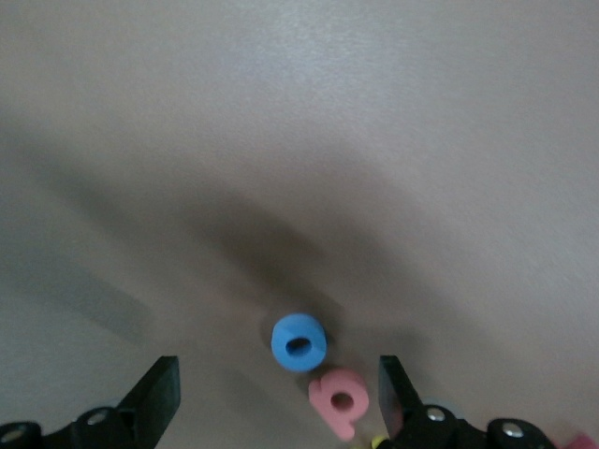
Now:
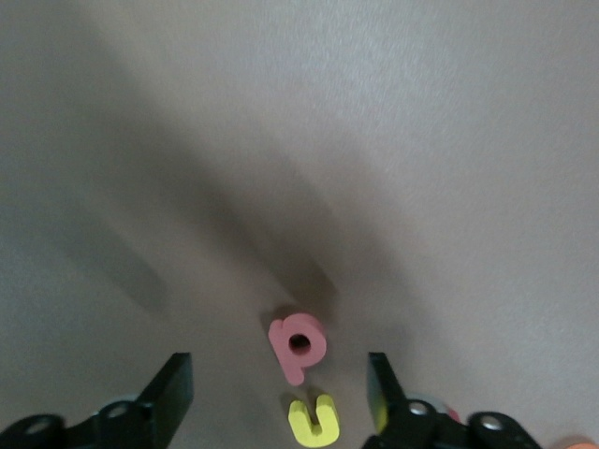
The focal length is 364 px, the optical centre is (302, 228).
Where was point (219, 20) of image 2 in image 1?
[181, 115]
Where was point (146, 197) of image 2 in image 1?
[156, 300]
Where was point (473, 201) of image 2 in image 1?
[478, 225]
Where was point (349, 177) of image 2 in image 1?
[350, 232]
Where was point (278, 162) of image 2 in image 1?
[276, 236]
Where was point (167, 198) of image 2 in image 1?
[176, 296]
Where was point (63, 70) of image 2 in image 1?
[42, 202]
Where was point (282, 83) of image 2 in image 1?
[259, 161]
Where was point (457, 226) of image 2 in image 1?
[468, 252]
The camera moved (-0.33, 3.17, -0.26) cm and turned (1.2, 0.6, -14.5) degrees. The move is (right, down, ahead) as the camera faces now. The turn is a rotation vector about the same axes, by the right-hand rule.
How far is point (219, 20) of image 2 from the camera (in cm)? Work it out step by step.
In image 1: (181, 115)
Lens distortion: small
With the camera's turn undone = (181, 115) rotated by (-1.2, -0.6, 14.5) degrees = (209, 96)
Disparity in y = 96 - 20 = 76 px
Pixels from centre = 96 - 228 = -132 px
Depth = (focal length * move down - pixels from centre * move ahead) / disparity = (364 * 3.17 - (-132) * (-0.26)) / 76 = (1153.88 - 34.32) / 76 = 1119.56 / 76 = 14.7 cm
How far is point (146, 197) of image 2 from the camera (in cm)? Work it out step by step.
In image 1: (156, 300)
Lens distortion: small
With the camera's turn undone = (156, 300) rotated by (-1.2, -0.6, 14.5) degrees = (137, 268)
Disparity in y = 268 - 197 = 71 px
Pixels from centre = 268 - 228 = 40 px
Depth = (focal length * move down - pixels from centre * move ahead) / disparity = (364 * 3.17 - 40 * (-0.26)) / 71 = (1153.88 - (-10.4)) / 71 = 1164.28 / 71 = 16.4 cm
